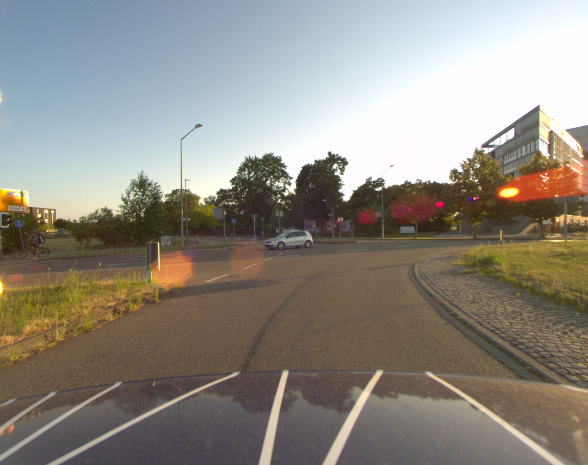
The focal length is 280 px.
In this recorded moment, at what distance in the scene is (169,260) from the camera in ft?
53.8

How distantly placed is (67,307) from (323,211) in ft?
155

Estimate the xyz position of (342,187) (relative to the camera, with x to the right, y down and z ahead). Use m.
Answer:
(11.27, -10.73, 66.43)

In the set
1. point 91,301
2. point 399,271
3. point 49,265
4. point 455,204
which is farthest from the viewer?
point 455,204

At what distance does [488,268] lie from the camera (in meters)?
9.21

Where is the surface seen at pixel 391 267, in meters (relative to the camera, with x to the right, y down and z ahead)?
(3.82, 1.40, 11.20)

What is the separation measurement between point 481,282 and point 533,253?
720 cm

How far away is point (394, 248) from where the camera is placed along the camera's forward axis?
20629 millimetres

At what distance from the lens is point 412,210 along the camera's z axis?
40497mm

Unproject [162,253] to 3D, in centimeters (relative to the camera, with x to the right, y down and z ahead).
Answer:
(-1003, 161, 2080)

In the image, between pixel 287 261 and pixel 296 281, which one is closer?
pixel 296 281

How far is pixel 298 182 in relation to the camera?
55.9m

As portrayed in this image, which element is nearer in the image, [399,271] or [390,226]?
[399,271]

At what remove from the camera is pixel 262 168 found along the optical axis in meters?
63.5

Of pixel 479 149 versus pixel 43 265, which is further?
pixel 479 149

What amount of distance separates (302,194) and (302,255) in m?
36.1

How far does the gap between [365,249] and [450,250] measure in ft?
17.9

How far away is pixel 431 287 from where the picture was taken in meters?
7.25

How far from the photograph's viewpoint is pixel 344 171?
50302 mm

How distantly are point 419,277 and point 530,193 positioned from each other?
141ft

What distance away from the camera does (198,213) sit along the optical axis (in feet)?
242

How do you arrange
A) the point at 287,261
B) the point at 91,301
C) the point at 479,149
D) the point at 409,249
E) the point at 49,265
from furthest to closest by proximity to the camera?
the point at 479,149
the point at 409,249
the point at 49,265
the point at 287,261
the point at 91,301

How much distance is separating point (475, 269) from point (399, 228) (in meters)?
71.9
